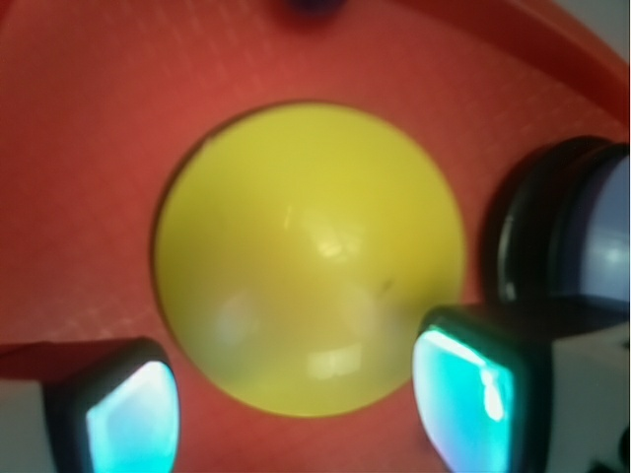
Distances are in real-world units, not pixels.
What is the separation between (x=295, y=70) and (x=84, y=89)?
6.8cm

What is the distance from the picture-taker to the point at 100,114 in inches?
3.90

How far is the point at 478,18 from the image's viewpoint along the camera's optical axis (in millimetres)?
105

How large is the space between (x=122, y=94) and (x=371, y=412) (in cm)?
13.5

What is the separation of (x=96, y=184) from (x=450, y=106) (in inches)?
4.79

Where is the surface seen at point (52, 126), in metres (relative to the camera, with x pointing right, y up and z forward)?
(-0.079, 0.037, 0.097)

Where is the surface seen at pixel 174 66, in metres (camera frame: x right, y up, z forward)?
(-0.040, 0.056, 0.101)

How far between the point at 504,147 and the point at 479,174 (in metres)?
0.01

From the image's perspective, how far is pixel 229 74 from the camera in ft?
0.34

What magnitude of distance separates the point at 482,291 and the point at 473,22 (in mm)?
95

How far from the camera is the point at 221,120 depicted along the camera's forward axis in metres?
0.10

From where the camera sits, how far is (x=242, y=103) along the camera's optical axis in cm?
10.4

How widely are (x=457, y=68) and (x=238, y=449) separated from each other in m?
0.15

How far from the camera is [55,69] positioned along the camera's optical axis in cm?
9.6

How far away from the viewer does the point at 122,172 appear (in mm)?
100

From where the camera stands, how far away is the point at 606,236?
0.08m

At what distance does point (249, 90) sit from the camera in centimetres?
10.4

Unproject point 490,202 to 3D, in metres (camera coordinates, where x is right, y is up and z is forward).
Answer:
(0.069, 0.014, 0.115)
